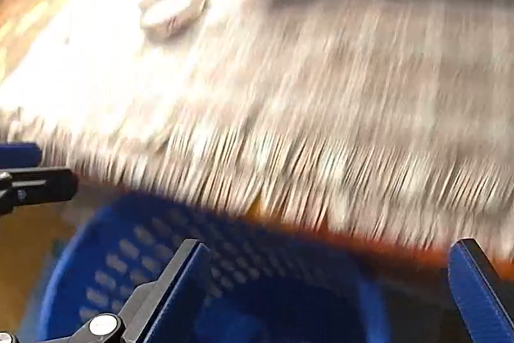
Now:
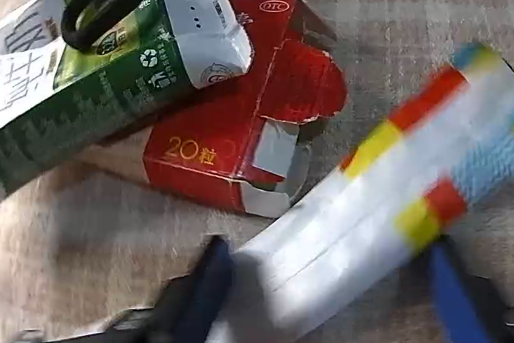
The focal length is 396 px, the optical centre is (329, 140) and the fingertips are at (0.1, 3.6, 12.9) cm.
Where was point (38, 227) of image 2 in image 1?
[256, 0]
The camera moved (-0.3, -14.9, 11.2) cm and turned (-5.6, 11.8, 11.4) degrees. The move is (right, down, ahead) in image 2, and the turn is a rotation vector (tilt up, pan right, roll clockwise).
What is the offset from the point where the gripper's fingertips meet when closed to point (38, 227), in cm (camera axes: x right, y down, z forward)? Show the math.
Same point in image 1: (256, 0)
Lens distortion: too large to triangulate
Estimated depth ~ 13.5 cm
Right of the camera ~ -12.7 cm
Down from the camera ~ 3.8 cm
From the fingertips = (right, down, depth) - fingertips = (-12.7, 3.8, 13.5) - (0.1, 3.6, 12.9) = (-12.8, 0.2, 0.6) cm
Between the fingers? no
